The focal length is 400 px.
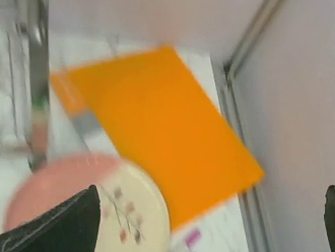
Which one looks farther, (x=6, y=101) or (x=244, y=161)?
(x=244, y=161)

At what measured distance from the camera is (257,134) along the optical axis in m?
0.740

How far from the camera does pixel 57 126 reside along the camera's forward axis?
610mm

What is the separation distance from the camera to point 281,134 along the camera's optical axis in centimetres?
66.2

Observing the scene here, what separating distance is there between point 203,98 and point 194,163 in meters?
0.140

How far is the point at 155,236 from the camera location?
54.3 cm

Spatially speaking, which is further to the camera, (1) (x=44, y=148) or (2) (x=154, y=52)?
(2) (x=154, y=52)

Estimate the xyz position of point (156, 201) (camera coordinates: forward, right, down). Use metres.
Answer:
(0.566, -0.014, 0.108)

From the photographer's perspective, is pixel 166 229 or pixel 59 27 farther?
pixel 59 27

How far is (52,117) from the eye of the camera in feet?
2.026

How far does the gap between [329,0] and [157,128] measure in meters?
0.328

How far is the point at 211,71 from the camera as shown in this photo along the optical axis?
0.769 m

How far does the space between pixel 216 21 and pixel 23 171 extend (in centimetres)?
41.7

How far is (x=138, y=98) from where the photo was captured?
0.676 m

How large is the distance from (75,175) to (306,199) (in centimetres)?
34.0

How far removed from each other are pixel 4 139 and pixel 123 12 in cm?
29.2

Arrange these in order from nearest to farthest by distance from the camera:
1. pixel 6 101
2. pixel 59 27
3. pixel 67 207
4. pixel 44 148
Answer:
pixel 67 207, pixel 44 148, pixel 6 101, pixel 59 27

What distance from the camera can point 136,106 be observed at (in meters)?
0.665

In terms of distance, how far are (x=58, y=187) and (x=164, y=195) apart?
150 mm

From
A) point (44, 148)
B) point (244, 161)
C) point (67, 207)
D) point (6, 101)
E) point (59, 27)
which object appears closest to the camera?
point (67, 207)

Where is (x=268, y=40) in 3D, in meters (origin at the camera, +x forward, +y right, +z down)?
(0.724, 0.187, -0.157)

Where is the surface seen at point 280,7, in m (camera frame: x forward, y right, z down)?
(0.687, 0.199, -0.208)

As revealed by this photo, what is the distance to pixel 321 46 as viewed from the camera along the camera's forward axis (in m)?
0.578
